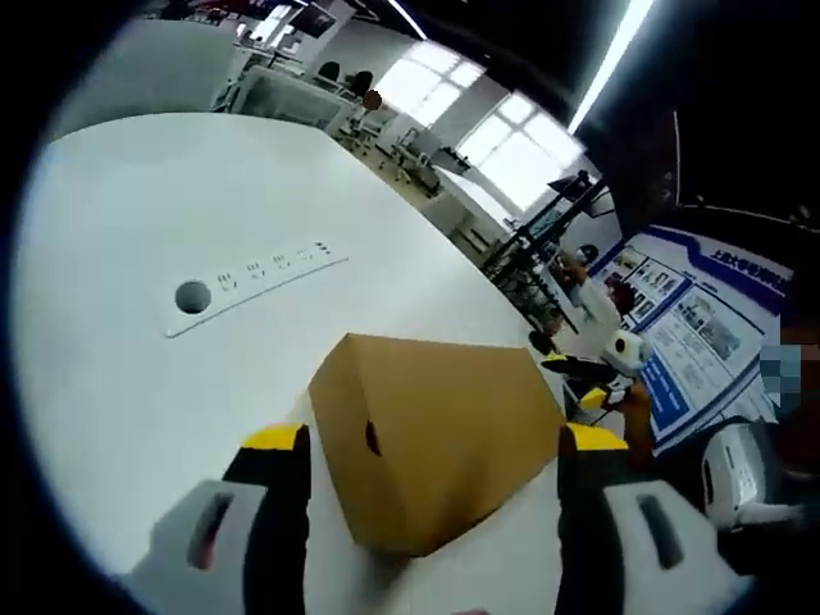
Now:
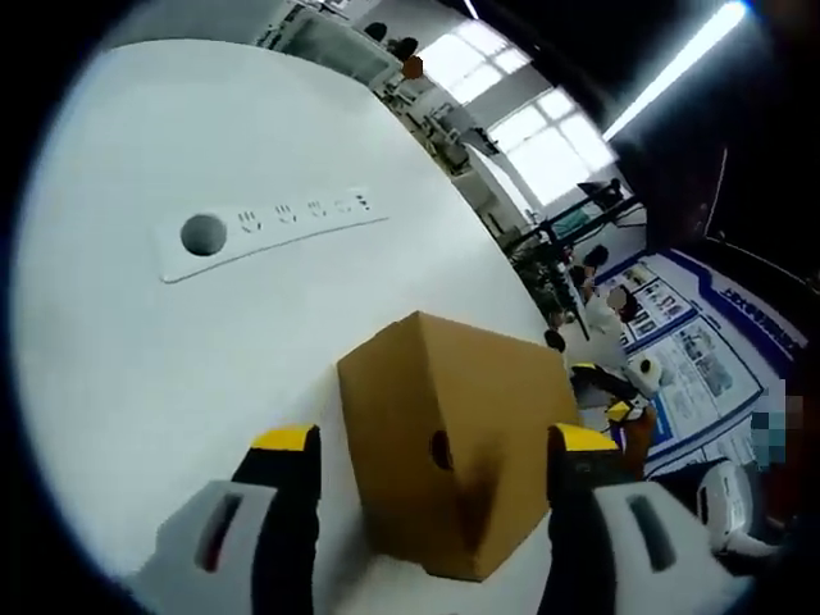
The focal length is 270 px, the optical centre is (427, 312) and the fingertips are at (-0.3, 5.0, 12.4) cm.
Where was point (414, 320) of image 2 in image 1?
[346, 342]
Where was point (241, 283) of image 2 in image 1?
[227, 331]
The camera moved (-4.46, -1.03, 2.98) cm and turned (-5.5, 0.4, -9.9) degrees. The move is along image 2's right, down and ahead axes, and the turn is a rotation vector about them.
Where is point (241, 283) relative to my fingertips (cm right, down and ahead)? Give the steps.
In image 1: (227, 331)
Lens distortion: too large to triangulate
Depth by eye ≈ 16.1 cm
Right of the camera ≈ -13.5 cm
Down from the camera ≈ -2.1 cm
From the fingertips = (right, down, depth) - fingertips = (-13.5, -2.1, 16.1) - (-0.3, 5.0, 12.4) = (-13.2, -7.1, 3.7) cm
Is that point where the fingertips would close? no
